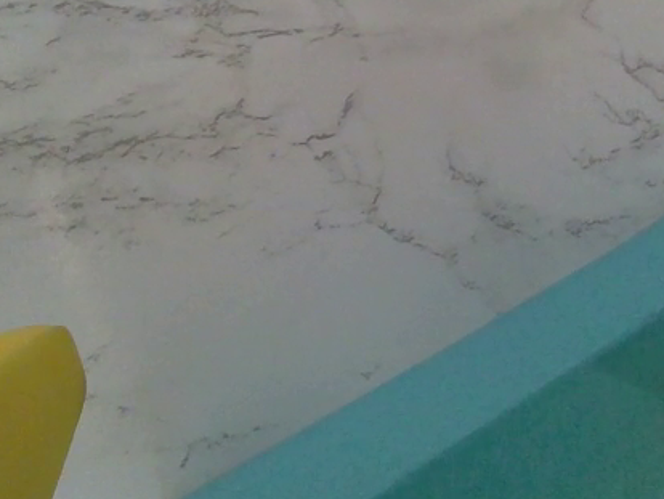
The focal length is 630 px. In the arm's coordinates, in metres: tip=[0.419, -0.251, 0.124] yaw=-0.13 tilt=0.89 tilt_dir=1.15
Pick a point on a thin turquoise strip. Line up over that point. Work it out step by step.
Thin turquoise strip: pixel (554, 435)
Spot straight below the gripper: (278, 370)
Error right in the picture ≈ 0.017 m
Error up in the picture ≈ -0.010 m
Picture right, in the arm's axes = (cos(yaw), sin(yaw)) = (cos(-0.13), sin(-0.13)) = (0.992, -0.130)
Picture up, in the arm's axes = (-sin(yaw), cos(yaw)) = (0.130, 0.992)
Move = error right × picture right + error up × picture up = 0.017 × (0.992, -0.130) + (-0.010) × (0.130, 0.992) = (0.016, -0.012) m
New position = tip + move = (0.419, -0.251) + (0.016, -0.012) = (0.435, -0.263) m
Length of the move = √(0.016² + (-0.012)²) = 0.02000 m
Lined up before the move (within 0.02 m)? 0.02000 ≥ 0.02, so no
